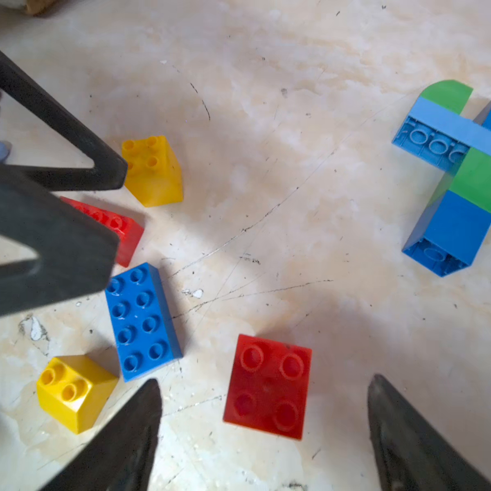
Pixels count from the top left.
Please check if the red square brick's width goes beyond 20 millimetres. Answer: Yes.
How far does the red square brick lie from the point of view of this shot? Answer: 109 millimetres.
